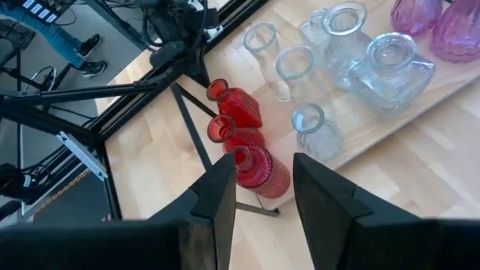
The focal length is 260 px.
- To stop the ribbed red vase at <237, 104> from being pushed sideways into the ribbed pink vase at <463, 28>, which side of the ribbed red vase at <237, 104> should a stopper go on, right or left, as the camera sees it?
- Right.
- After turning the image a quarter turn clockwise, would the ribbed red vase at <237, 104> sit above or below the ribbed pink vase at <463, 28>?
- Above.
